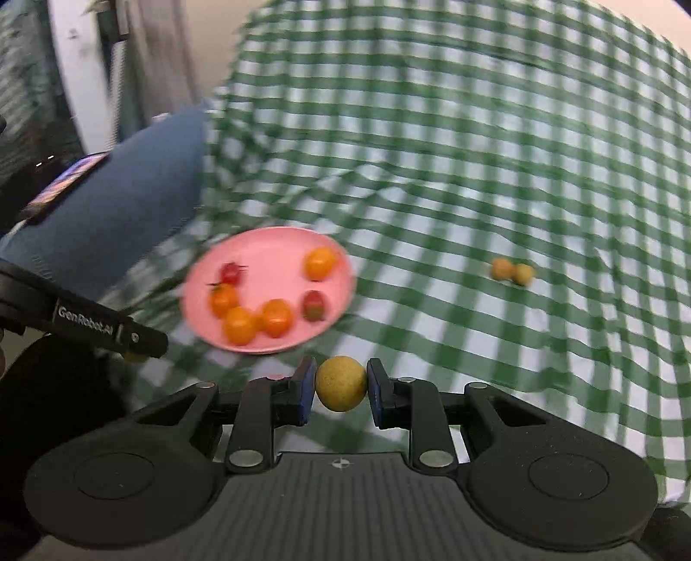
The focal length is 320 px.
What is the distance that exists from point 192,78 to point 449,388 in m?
1.162

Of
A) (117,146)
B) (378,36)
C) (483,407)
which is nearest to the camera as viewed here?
(483,407)

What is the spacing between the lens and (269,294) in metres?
0.370

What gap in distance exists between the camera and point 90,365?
287 mm

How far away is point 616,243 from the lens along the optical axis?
0.376 metres

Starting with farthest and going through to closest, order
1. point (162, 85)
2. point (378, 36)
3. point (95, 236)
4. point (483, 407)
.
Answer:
point (162, 85)
point (378, 36)
point (95, 236)
point (483, 407)

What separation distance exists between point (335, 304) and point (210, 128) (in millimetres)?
366

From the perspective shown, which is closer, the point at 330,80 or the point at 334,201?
the point at 334,201

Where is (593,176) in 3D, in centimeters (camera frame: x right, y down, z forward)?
(44.4, -20.0, 42.1)

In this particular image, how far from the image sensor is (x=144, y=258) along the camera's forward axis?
14.99 inches

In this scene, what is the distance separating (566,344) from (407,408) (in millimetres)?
294

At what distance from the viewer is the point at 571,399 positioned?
23.7cm

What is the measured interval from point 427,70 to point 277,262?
1.501ft

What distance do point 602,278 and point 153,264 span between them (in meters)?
0.624

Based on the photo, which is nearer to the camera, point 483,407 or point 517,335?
point 483,407

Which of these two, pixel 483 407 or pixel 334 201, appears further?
pixel 334 201

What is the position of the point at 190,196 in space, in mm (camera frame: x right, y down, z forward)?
(-235, -141, 441)

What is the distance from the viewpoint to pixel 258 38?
1.700 ft

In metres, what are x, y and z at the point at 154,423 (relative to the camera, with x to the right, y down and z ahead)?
(-0.050, 0.036, 0.069)

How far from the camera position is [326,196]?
0.511 m

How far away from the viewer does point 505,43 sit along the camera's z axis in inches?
16.59

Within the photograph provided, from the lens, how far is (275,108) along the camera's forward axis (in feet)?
1.814

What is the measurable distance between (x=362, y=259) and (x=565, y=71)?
55.1cm
